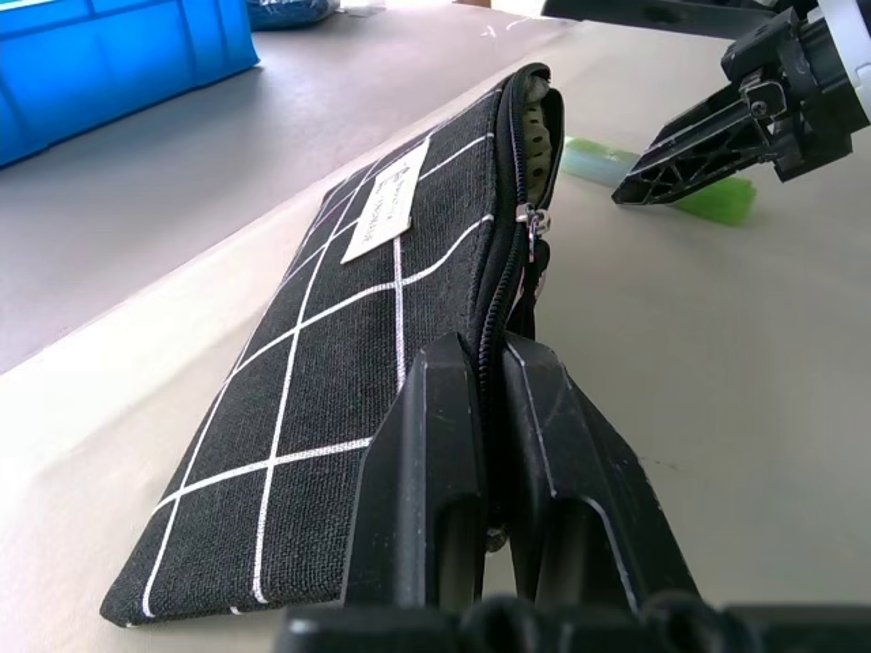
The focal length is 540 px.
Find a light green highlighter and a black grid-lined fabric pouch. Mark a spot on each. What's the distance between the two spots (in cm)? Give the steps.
Light green highlighter: at (724, 203), depth ≈ 27.4 cm
Black grid-lined fabric pouch: at (247, 531), depth ≈ 12.5 cm
Gap in the image plane ≈ 22.3 cm
Depth gap = 27.4 - 12.5 = 14.9 cm
Distance = √(gap in the image plane² + depth gap²) = √(22.3² + 14.9²) = 26.8 cm
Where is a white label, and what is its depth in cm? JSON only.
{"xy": [385, 218], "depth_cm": 16.9}
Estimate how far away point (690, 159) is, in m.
0.252
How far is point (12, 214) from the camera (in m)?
0.301
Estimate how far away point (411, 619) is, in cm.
4.7
